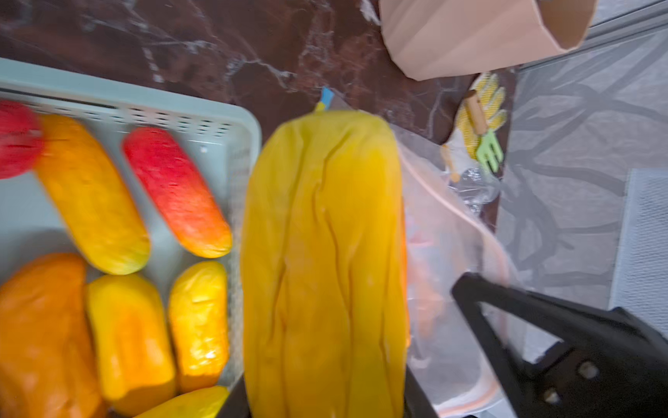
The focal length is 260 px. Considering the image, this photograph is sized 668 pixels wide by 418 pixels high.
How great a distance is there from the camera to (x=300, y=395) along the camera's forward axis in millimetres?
60

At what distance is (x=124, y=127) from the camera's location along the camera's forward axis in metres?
0.214

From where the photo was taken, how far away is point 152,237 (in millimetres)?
236

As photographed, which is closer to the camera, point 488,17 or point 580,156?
point 488,17

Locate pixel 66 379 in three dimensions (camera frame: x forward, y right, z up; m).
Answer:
(0.179, -0.195, -0.116)

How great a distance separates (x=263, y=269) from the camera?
0.067 meters

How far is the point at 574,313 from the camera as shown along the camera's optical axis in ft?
0.442

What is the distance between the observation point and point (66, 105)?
172 mm

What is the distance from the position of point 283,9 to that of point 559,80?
2.115 feet

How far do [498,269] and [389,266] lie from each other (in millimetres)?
118

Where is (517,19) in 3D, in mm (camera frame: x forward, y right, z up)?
(249, 169, 163)

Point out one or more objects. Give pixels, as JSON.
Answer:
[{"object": "yellow mango", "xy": [323, 266]}]

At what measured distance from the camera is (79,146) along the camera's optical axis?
0.181 m

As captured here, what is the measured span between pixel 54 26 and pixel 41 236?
6.07 inches

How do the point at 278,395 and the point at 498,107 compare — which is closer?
the point at 278,395

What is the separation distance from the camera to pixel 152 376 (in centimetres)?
21.0

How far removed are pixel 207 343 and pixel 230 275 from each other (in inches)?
2.36

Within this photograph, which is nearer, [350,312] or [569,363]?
[350,312]
